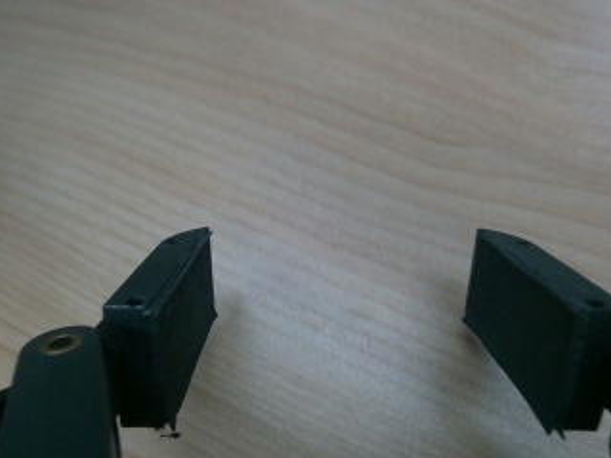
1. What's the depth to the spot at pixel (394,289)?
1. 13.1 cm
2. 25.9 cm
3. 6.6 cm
1
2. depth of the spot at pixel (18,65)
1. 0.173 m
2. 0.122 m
1
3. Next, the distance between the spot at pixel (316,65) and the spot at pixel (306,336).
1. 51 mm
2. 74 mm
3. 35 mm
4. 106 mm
4
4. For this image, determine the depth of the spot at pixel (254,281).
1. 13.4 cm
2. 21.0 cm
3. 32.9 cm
1
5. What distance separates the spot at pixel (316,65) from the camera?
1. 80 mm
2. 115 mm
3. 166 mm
3
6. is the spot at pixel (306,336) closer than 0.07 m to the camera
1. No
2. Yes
1
